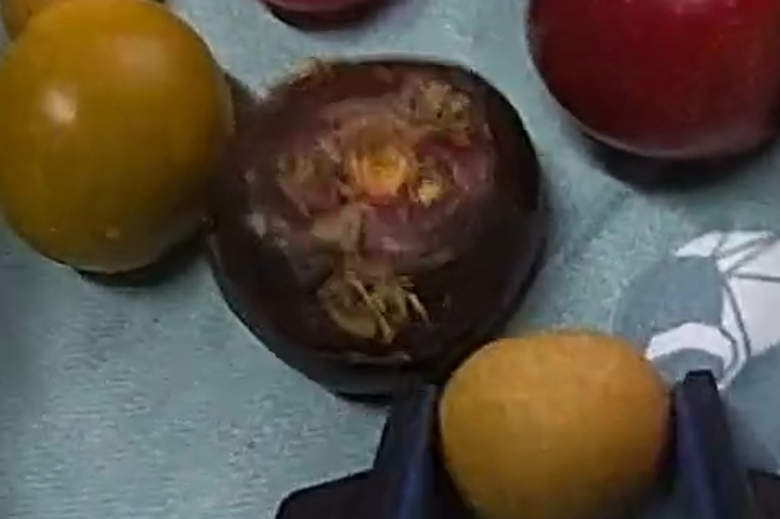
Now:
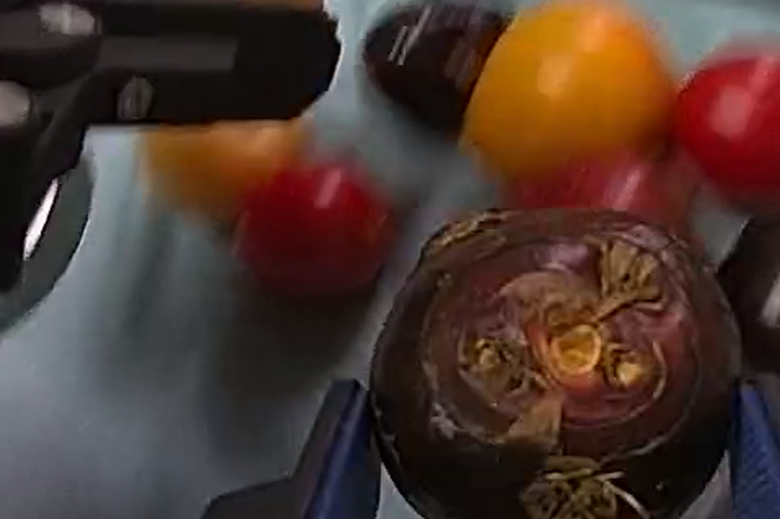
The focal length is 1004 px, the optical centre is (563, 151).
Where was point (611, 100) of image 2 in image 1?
out of view
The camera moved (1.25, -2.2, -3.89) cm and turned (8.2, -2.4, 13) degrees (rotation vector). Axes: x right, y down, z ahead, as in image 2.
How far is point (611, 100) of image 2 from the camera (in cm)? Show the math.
Match in image 1: out of view, so can't triangulate
Estimated depth ~ 18.4 cm
